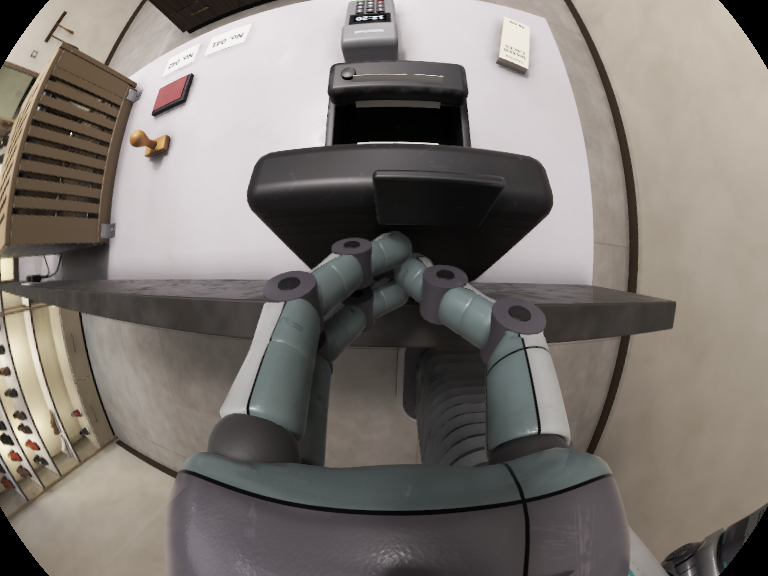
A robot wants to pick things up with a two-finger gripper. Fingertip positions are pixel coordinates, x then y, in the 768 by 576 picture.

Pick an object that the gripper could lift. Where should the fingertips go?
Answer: [[140, 154], [145, 130]]

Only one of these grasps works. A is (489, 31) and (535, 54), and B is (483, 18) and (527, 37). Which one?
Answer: A

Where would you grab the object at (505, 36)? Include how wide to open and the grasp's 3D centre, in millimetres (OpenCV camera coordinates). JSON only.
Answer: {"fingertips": [[493, 37], [531, 53]], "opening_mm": 72, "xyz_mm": [219, -412, 279]}

